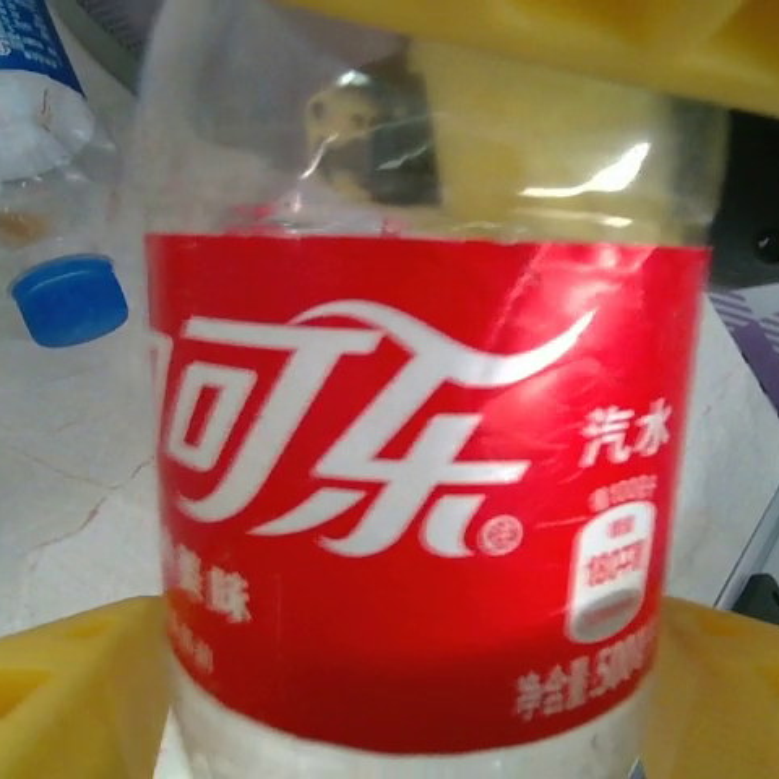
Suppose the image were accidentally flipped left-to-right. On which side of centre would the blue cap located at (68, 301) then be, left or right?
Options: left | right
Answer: right
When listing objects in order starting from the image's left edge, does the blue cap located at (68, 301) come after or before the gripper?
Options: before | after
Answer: before
